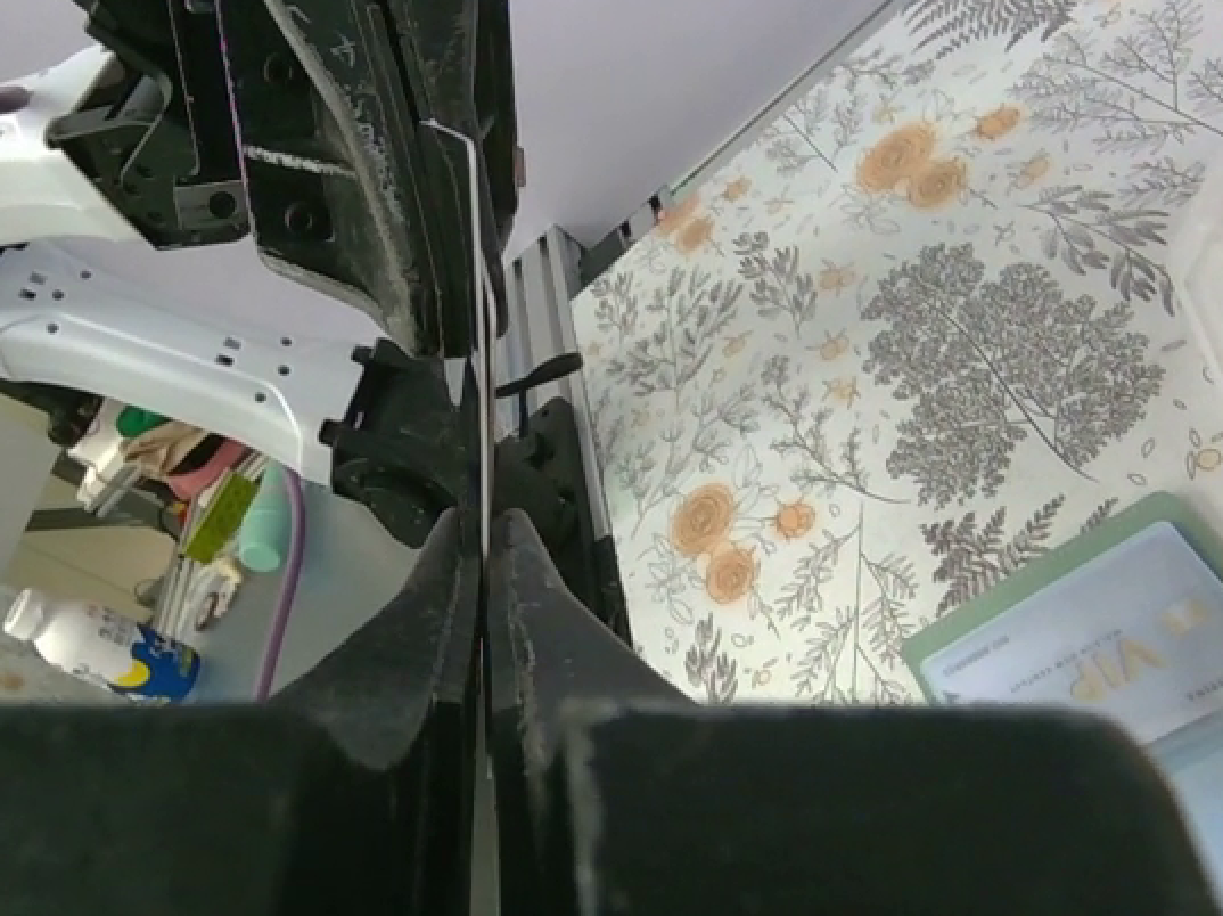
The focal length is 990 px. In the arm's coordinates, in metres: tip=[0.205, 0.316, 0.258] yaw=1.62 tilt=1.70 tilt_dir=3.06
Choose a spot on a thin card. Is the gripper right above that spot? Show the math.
Thin card: at (1130, 643)
Spot straight below the gripper: below the picture
Gap right in the picture ≈ 0.032 m
Gap up in the picture ≈ 0.082 m
Picture right, in the arm's axes = (cos(yaw), sin(yaw)) = (cos(1.62), sin(1.62)) = (-0.049, 0.999)
Picture up, in the arm's axes = (-sin(yaw), cos(yaw)) = (-0.999, -0.049)
Move = gap right × picture right + gap up × picture up = 0.032 × (-0.049, 0.999) + 0.082 × (-0.999, -0.049) = (-0.083, 0.028) m
Target = tip + move = (0.205, 0.316) + (-0.083, 0.028) = (0.122, 0.344) m
Distance to move = √((-0.083)² + 0.028²) = 0.088 m
Lined up (within 0.02 m)? 0.088 ≥ 0.02, so no
